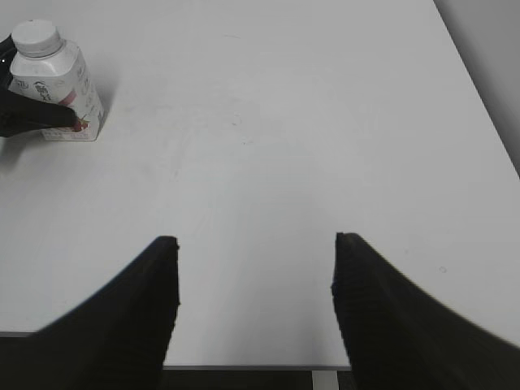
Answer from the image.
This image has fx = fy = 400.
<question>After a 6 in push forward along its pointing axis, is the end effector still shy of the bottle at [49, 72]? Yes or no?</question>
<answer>yes</answer>
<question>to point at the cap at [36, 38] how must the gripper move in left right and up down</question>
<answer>left: 7.4 in and up: 1.6 in</answer>
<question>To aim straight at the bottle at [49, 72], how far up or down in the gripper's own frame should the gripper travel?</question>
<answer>up: 0.4 in</answer>
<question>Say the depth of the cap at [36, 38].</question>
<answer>~13.9 in</answer>
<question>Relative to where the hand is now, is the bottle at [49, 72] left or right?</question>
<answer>left</answer>
